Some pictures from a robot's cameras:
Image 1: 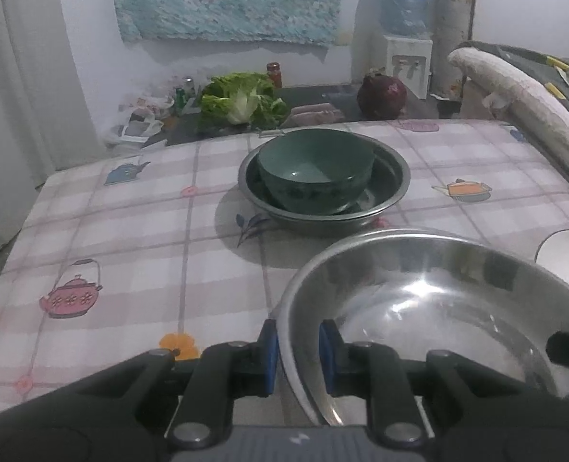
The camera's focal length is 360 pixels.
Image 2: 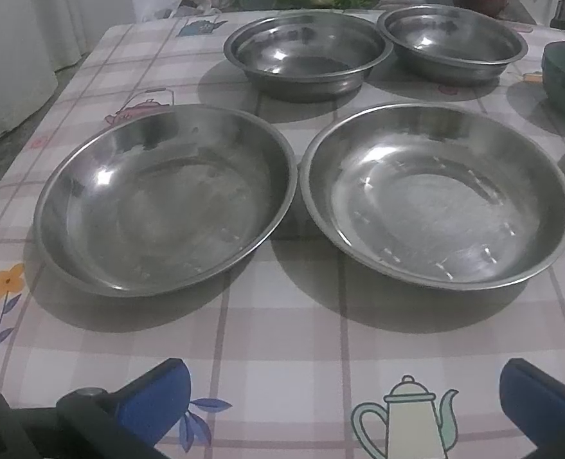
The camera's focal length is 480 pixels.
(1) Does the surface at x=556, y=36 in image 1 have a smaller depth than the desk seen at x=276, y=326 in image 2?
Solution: no
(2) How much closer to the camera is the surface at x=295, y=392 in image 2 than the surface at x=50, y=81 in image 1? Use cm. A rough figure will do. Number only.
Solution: 102
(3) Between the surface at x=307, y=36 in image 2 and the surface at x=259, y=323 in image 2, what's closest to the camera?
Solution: surface at x=259, y=323 in image 2
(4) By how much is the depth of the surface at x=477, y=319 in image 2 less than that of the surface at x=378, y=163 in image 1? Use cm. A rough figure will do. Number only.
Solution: 10
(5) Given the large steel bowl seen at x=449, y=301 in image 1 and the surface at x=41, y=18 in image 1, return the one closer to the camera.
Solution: large steel bowl seen at x=449, y=301 in image 1
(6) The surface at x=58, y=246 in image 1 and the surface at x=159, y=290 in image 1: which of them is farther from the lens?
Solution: surface at x=58, y=246 in image 1
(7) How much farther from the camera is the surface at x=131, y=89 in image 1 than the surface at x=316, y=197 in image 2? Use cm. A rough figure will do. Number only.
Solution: 152
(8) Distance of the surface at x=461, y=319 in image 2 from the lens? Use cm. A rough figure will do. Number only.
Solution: 28
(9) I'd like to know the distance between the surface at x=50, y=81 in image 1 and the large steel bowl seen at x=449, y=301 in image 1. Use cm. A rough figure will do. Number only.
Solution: 175
